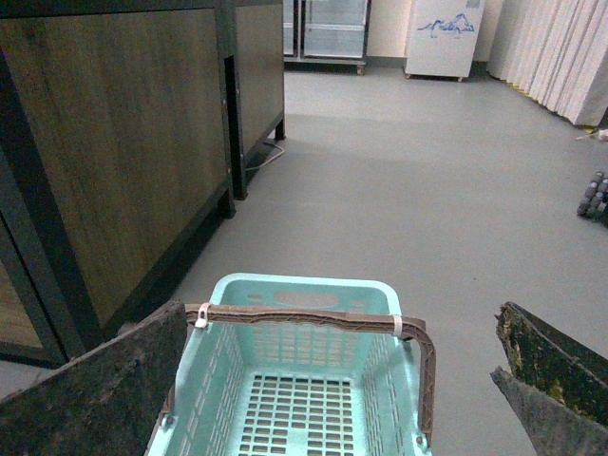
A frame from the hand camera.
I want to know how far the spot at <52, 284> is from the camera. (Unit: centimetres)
approx. 50.2 centimetres
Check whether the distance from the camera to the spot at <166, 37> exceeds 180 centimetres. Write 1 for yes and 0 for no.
0
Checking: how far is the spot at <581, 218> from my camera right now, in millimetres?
approx. 1172 millimetres
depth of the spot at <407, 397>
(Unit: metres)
approx. 0.428 metres
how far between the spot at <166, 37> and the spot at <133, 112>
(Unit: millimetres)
approx. 200 millimetres
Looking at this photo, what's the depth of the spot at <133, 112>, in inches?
approx. 25.1 inches
